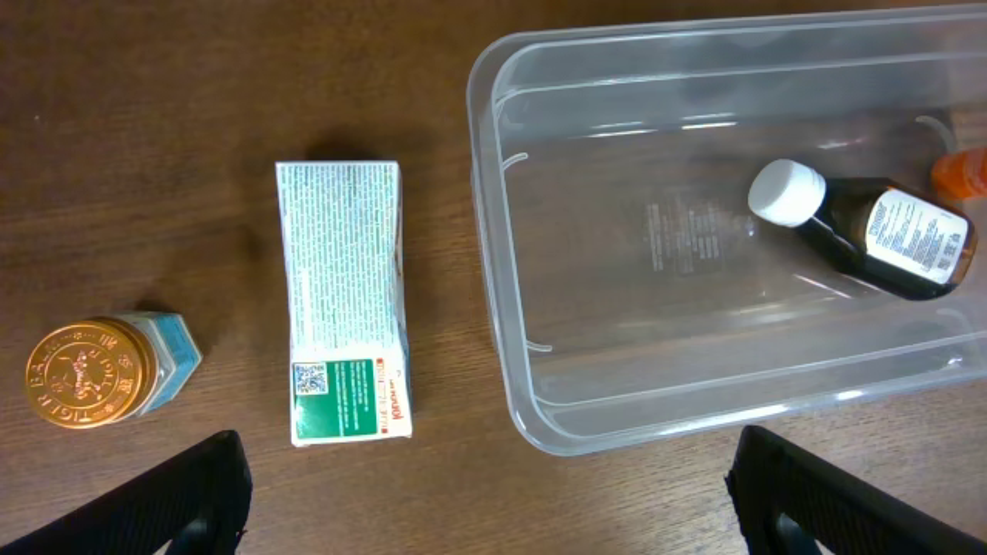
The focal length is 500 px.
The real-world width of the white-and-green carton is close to 0.047 meters.
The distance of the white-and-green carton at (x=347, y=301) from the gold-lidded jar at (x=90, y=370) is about 0.092 meters.
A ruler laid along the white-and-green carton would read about 0.118 meters.
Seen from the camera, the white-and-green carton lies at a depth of 0.210 meters.
